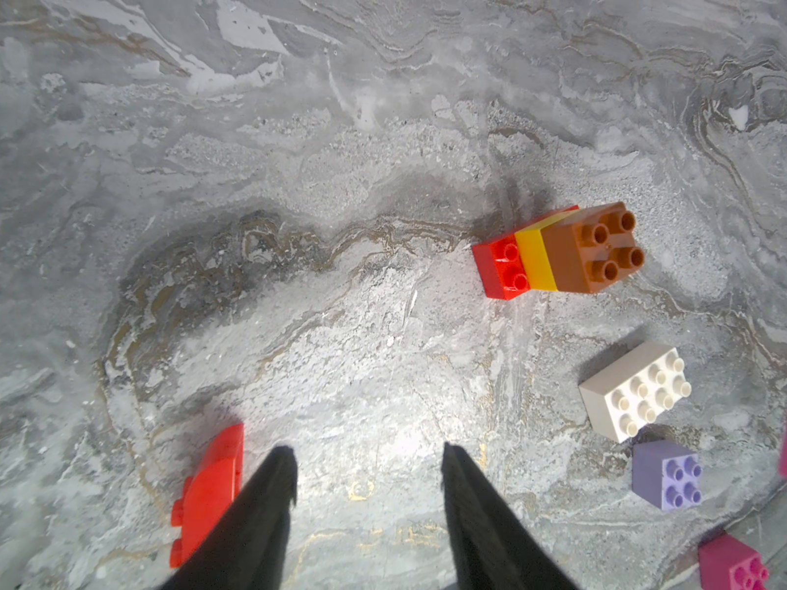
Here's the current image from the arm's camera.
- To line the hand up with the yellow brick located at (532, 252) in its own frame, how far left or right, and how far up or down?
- 8.5 cm to the right, 2.2 cm up
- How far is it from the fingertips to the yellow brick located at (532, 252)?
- 13.1 cm
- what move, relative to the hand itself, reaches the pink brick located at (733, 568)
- 25.3 cm to the right, 18.5 cm down, 5.8 cm forward
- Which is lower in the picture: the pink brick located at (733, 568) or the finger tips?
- the pink brick located at (733, 568)
